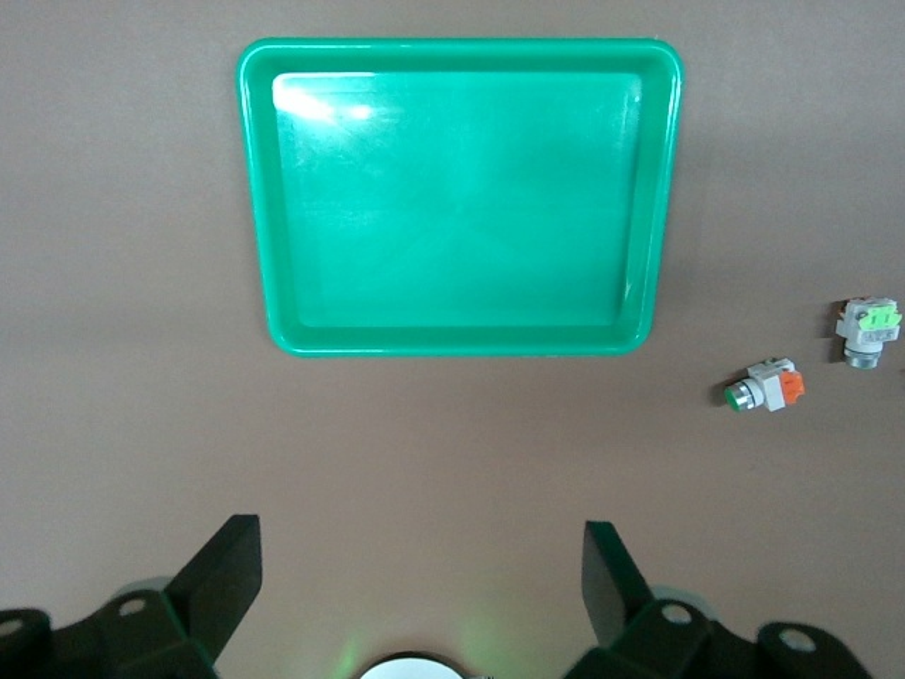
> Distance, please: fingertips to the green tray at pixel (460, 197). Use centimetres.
roughly 35.4 cm
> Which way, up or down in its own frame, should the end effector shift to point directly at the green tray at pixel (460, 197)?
up
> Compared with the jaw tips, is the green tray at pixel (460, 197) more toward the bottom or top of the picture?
top
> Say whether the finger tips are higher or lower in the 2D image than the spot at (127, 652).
higher
